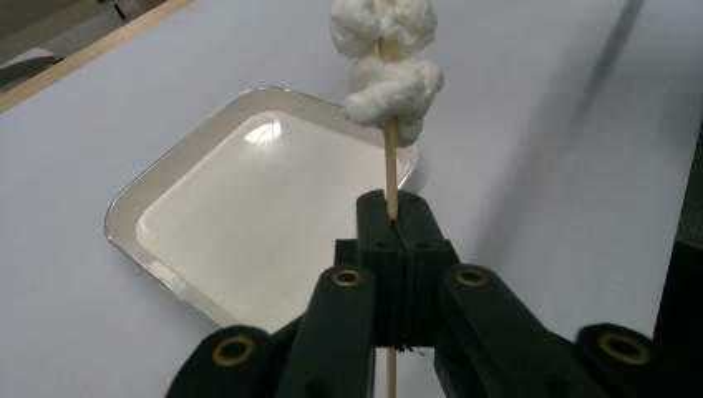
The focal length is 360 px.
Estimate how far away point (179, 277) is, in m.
0.197
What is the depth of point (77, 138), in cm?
29.5
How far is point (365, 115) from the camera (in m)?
0.092
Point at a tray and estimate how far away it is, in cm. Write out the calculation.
Pixel: (249, 224)
Edge pixels: (181, 295), (315, 98)
Span in the image = sqrt((315 - 181)**2 + (295 - 98)**2) = 238 px
Physical span ~ 15.2 cm
Distance = focal length * physical span / span in the image = 360 * 15.2 / 238 = 23.0 cm
